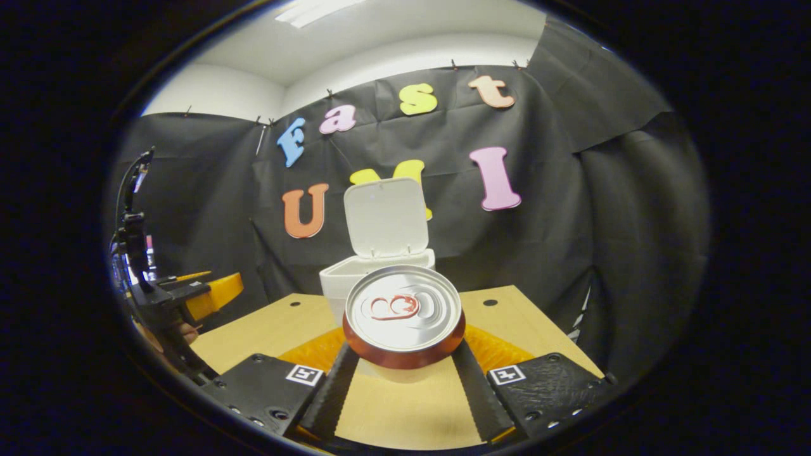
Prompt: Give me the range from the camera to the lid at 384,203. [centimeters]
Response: About 46.7 centimeters from the camera.

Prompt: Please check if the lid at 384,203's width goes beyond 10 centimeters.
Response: Yes.

